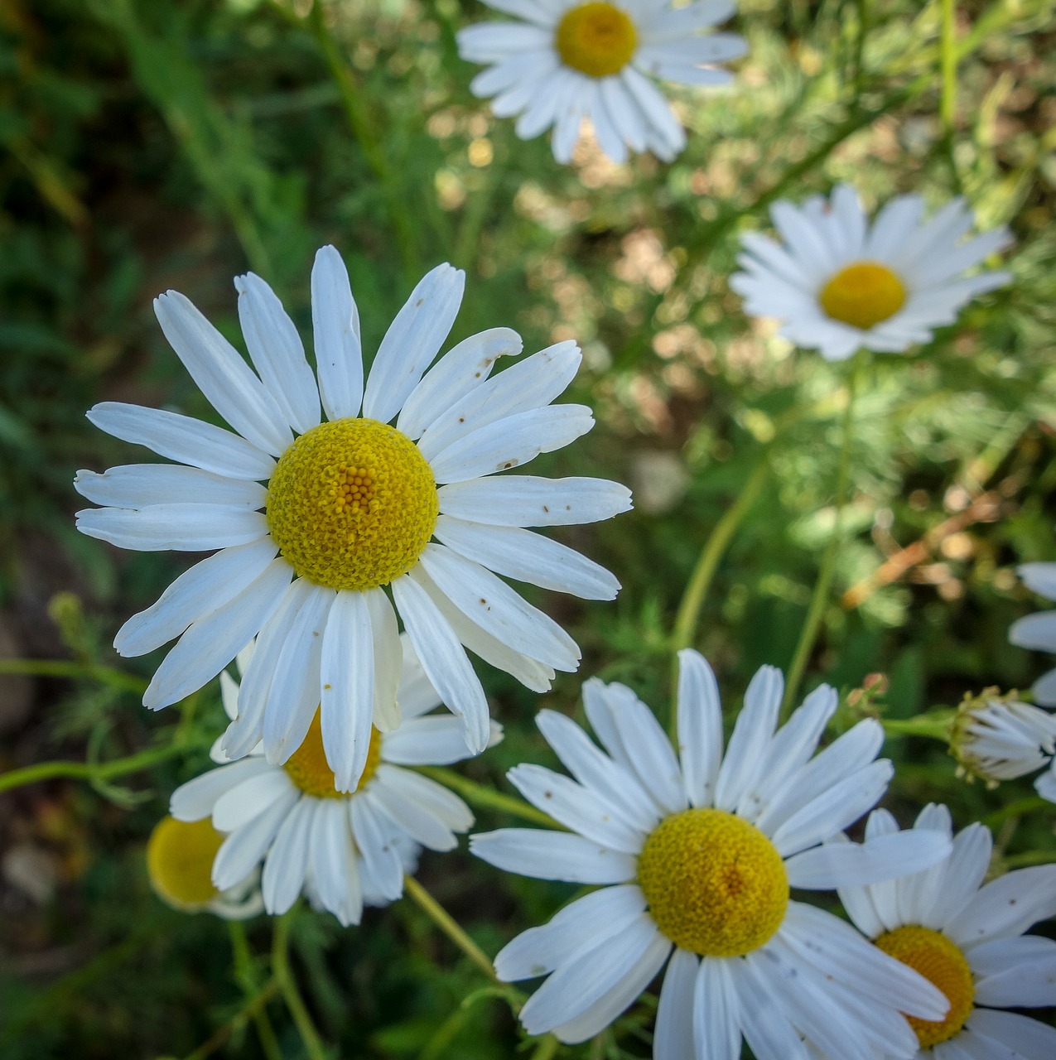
**Estimate the yellow disc floret at (x=352, y=503)'s real width, not how big it looks in the image. Measure in inches. Tell me briefly.**
Close to 0.5 inches.

**I'm curious how wide the daisy flower at (x=350, y=514) is. Measure in inches. Tell me briefly.**
The daisy flower at (x=350, y=514): about 1.6 inches.

**Along its longest axis, how long is the white petal at (x=347, y=687) (inches)? Tell me briefly.**
Best guess, 0.6 inches.

